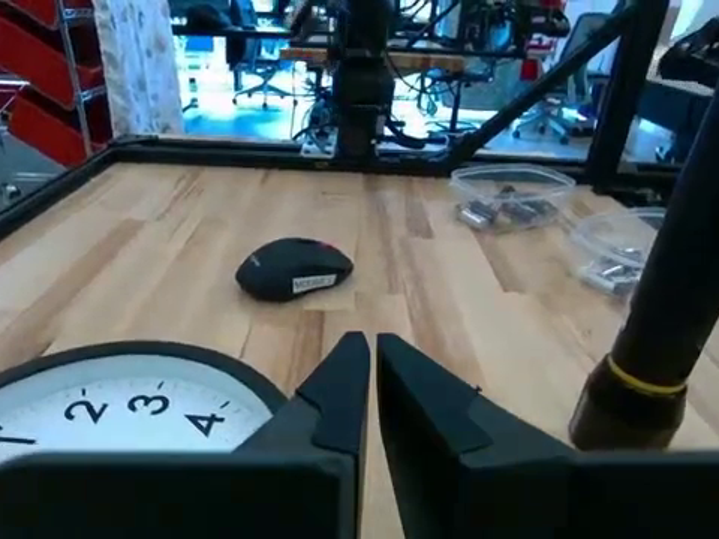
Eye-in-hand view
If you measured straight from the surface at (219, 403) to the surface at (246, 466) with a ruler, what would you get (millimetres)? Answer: about 259mm
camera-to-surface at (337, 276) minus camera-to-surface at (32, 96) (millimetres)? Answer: about -2038mm
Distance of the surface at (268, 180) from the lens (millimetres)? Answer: about 717mm
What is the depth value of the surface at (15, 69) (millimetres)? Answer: about 2354mm
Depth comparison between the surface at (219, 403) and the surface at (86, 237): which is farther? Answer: the surface at (86, 237)
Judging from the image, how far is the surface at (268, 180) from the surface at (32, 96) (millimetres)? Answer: about 2518mm
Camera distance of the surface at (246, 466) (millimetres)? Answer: about 34mm
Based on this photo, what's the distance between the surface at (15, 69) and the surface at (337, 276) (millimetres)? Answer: about 2777mm
